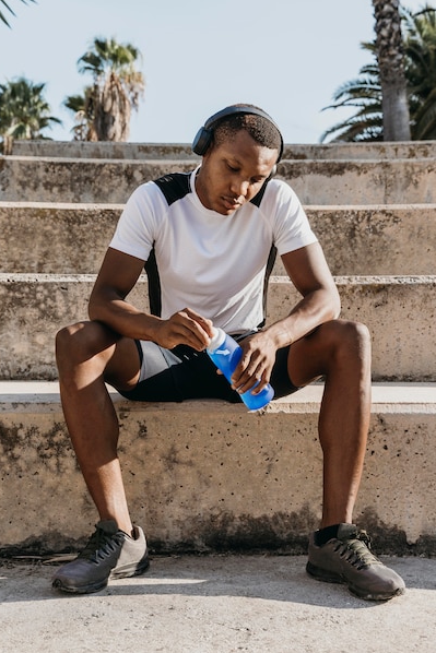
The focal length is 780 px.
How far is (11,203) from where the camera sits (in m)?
4.46

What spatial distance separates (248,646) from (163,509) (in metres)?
0.91

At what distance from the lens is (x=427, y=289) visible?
3.51 meters

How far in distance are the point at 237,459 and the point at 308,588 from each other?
1.85 feet

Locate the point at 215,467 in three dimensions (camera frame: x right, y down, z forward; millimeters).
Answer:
(-8, 507, 2809)

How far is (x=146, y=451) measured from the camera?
9.21 ft

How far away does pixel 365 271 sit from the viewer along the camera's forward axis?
4.36 meters

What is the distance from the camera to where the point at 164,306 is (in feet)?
9.40

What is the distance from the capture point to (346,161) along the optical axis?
19.5ft

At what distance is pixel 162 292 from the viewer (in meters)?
2.87

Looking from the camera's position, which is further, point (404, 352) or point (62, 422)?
point (404, 352)

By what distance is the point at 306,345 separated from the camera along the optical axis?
257cm

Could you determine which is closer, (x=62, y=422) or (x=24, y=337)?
(x=62, y=422)

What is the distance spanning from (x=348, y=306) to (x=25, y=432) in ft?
5.09

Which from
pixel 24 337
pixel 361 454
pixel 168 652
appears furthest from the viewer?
pixel 24 337

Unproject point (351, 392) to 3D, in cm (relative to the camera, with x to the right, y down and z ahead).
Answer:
(42, 21, 245)

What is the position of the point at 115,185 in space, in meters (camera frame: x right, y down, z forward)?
(-0.74, -1.02, 5.66)

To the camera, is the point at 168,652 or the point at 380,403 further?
the point at 380,403

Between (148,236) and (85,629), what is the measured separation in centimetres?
131

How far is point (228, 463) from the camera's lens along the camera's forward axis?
110 inches

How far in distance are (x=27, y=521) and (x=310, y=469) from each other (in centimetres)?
102

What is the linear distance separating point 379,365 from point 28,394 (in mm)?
1548

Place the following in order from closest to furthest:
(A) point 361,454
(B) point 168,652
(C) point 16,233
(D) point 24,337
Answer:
(B) point 168,652
(A) point 361,454
(D) point 24,337
(C) point 16,233
